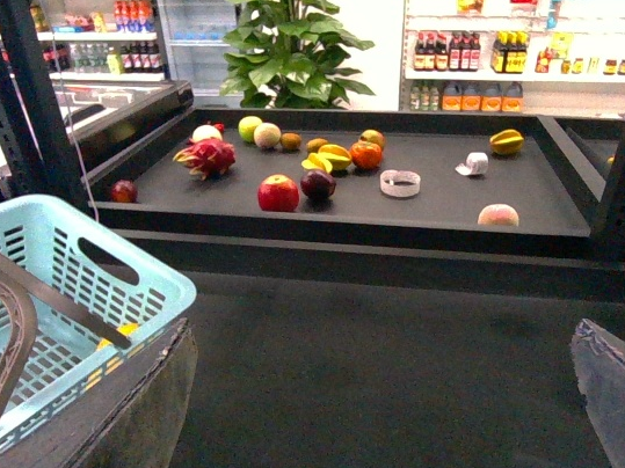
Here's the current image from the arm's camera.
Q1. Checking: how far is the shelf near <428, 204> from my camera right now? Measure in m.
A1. Roughly 1.074 m.

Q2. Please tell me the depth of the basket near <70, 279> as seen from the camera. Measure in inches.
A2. Estimated at 25.7 in.

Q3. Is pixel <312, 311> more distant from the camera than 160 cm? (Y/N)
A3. N

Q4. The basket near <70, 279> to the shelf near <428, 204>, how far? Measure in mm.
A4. approx 751 mm

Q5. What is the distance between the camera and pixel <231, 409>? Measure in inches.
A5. Maybe 24.0 in.

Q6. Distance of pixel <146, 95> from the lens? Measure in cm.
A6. I'd estimate 149.4 cm.

